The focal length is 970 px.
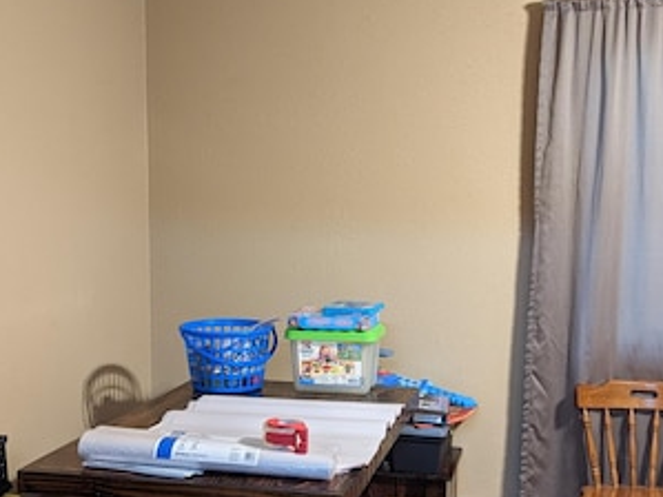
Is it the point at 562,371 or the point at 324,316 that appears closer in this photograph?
the point at 324,316

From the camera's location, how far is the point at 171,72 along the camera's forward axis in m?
3.61

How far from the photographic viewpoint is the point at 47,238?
2893 millimetres

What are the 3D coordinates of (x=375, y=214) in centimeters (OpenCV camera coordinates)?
(16, -12, 348)

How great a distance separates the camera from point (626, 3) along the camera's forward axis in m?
3.17

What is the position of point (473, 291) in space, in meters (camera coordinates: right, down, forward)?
(0.50, 0.15, 3.43)

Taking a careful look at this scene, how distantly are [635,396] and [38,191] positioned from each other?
1.98m

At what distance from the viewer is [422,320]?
11.4 feet

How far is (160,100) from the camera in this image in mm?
3620

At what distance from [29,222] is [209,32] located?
114 cm

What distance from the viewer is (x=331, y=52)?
3489 millimetres

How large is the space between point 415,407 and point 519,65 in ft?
4.09

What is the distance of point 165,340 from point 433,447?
3.89 feet

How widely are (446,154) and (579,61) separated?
0.54 meters

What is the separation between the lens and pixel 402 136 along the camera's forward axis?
3.45m

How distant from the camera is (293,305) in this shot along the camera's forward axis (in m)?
3.56

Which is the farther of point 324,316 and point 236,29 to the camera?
point 236,29

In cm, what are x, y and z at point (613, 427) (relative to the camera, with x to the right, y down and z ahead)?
(95, 60, 323)

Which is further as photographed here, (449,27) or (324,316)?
(449,27)

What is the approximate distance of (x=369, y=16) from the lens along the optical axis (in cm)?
345

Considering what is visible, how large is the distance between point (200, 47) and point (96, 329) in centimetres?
111
